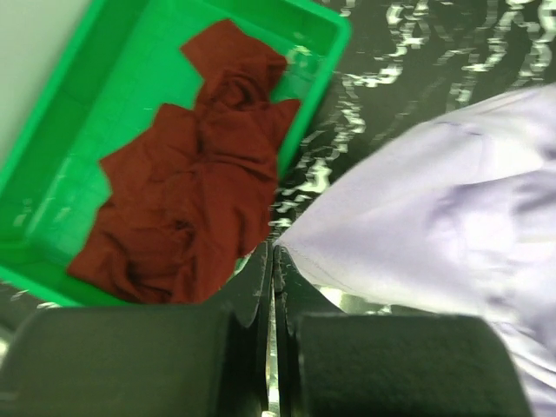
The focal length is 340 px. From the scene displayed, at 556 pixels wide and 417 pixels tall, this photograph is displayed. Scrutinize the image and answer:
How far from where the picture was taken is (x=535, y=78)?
394mm

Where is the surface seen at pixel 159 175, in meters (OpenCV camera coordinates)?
(-0.129, -0.039, 0.364)

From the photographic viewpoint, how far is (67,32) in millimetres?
335

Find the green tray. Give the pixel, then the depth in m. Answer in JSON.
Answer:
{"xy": [78, 104], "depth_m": 0.360}

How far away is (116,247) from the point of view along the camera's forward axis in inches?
14.07

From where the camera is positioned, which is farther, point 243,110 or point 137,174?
point 137,174

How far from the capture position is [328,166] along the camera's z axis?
38.4 centimetres

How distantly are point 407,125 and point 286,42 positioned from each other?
0.170 m

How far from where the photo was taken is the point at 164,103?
1.238 feet

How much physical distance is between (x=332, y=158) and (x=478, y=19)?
9.66 inches

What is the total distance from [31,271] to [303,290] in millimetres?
347

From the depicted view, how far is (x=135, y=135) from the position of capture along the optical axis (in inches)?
14.99

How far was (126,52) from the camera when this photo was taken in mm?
387

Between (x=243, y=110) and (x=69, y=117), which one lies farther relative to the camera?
(x=69, y=117)

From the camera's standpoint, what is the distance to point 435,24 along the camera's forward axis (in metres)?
0.398

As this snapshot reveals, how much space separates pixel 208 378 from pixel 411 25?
466mm

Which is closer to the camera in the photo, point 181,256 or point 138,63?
point 181,256

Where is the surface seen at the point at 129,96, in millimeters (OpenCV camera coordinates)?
(-172, -131, 384)

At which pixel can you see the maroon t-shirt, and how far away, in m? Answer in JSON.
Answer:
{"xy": [191, 208], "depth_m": 0.282}
